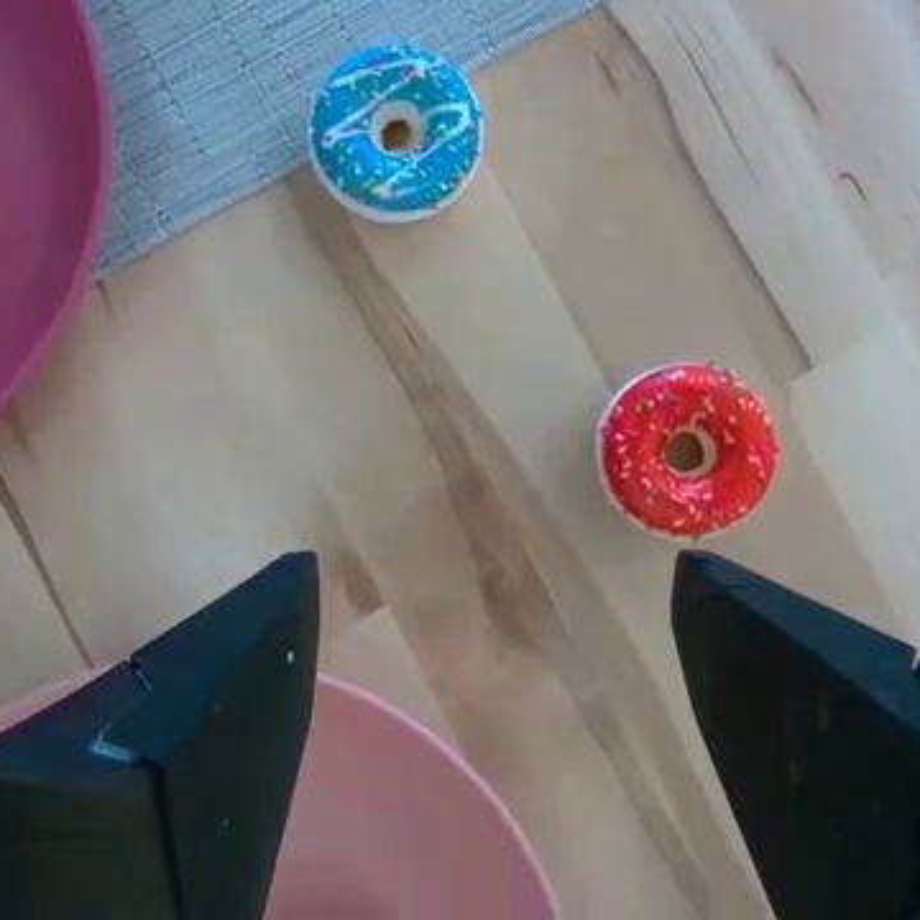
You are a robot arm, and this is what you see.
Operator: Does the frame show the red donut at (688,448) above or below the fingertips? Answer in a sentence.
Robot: In the frame, the red donut at (688,448) is above the fingertips.
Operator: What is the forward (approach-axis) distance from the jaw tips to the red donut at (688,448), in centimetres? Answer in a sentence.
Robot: The fingertips would draw even with the red donut at (688,448) after a forward move of 11.5 centimetres.
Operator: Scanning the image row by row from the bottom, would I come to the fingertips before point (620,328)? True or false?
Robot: True.
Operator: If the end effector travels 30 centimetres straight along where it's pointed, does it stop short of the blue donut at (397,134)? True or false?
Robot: False
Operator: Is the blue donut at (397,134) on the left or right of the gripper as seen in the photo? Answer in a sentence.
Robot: Relative to the end effector, the blue donut at (397,134) falls on the left.
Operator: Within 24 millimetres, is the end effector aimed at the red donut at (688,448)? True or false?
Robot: False
